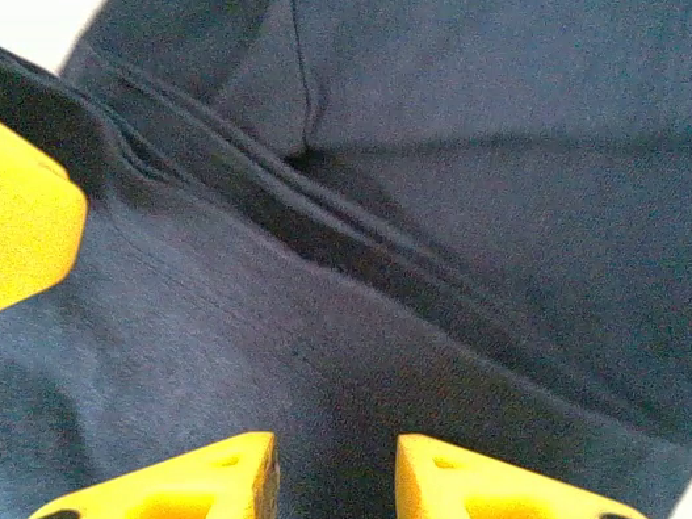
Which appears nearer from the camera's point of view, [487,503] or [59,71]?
[487,503]

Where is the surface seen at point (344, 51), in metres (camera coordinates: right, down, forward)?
(0.000, -0.049, 0.123)

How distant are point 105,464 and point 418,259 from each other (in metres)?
0.09

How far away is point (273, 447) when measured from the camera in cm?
8.9

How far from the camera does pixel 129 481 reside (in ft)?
0.23

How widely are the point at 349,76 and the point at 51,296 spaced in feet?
0.29

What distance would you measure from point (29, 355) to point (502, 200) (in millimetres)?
117

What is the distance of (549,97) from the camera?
11.5 cm

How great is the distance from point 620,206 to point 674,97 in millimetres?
24

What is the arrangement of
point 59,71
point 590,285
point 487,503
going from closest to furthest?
point 487,503 → point 590,285 → point 59,71

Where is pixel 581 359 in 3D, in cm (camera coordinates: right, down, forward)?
(5.0, 2.1, 11.0)

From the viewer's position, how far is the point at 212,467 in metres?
0.07

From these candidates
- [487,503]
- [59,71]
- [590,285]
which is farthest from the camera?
[59,71]

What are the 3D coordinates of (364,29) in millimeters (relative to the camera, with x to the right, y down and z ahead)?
(4, -54, 123)

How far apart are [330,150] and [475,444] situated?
0.07 metres

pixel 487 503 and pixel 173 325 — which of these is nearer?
pixel 487 503

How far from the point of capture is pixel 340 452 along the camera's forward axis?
0.350 ft

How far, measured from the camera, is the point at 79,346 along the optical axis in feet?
0.39

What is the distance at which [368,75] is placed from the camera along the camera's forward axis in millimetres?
121

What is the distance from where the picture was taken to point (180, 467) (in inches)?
2.95

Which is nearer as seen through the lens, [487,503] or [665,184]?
[487,503]

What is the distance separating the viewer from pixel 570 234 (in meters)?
0.11
